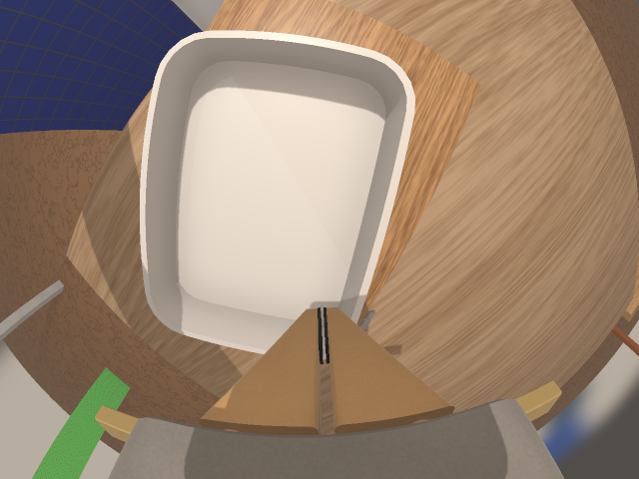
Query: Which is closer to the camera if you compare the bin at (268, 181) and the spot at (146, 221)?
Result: That would be the spot at (146, 221).
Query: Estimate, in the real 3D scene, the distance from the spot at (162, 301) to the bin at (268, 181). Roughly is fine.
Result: They're about 6 inches apart.
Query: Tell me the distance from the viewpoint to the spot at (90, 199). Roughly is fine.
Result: Maybe 9 inches.
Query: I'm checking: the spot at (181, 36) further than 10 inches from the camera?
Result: Yes
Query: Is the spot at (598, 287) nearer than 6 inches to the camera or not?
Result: No
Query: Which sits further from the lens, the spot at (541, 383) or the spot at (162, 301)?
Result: It would be the spot at (541, 383).
